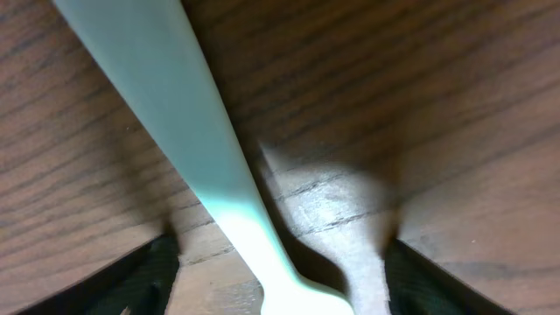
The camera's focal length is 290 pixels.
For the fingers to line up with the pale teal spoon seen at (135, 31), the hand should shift 1.0 inches to the left.
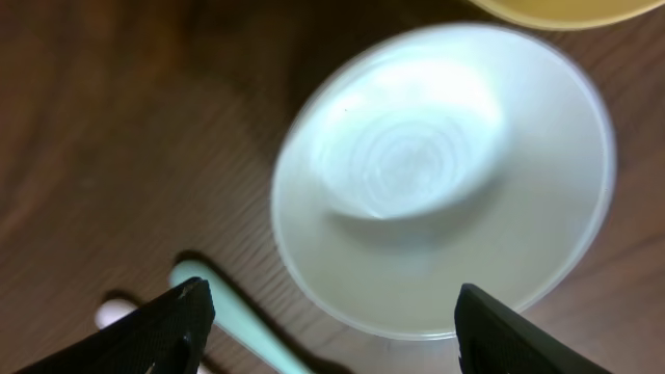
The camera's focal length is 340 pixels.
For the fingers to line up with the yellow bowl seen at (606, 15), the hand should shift 3.4 inches to the right.
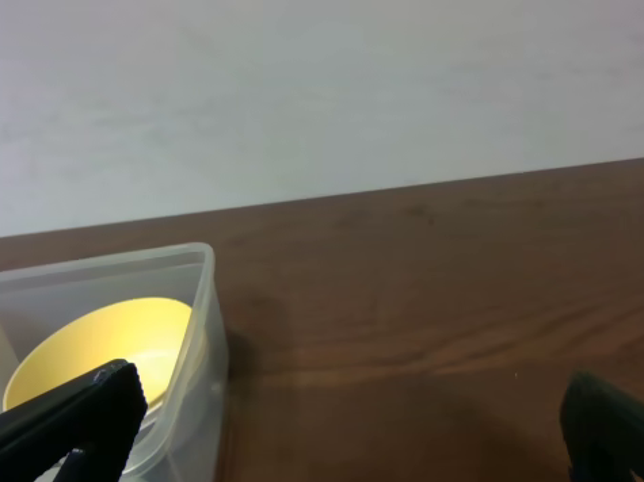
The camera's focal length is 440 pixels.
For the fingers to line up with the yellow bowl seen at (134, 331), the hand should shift 6.2 inches to the left.
